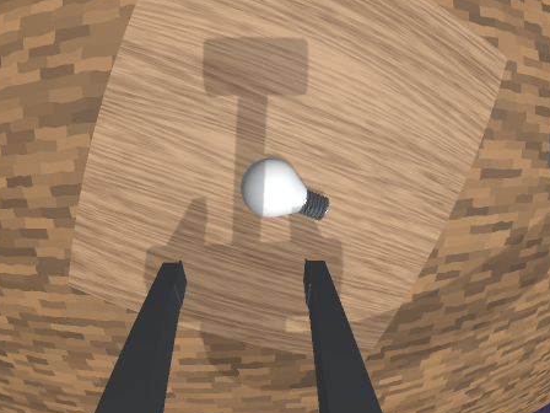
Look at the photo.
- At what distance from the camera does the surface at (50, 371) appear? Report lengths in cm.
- 27 centimetres
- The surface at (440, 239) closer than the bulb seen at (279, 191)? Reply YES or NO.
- NO
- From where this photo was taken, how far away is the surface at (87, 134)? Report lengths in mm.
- 201 millimetres
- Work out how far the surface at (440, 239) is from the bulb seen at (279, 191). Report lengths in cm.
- 16 centimetres
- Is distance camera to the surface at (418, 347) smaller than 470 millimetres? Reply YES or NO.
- YES
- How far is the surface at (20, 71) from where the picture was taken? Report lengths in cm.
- 18 centimetres
